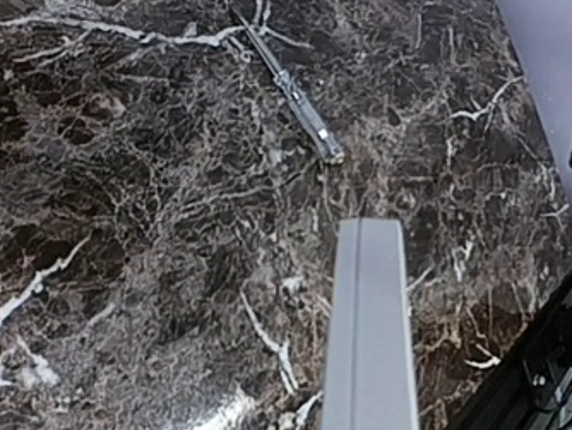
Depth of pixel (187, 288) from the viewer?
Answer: 12.4 inches
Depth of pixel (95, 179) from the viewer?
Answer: 11.5 inches
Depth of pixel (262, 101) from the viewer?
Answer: 14.8 inches
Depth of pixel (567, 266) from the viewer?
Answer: 24.9 inches
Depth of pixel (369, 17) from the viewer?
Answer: 18.4 inches
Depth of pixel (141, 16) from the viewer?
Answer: 12.8 inches
